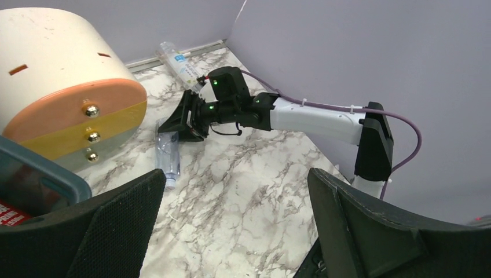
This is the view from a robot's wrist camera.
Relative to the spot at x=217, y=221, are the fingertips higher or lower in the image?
Higher
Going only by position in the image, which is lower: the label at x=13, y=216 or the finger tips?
The label at x=13, y=216
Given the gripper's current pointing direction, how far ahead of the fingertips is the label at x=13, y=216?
0.025 metres
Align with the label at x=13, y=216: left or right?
Left
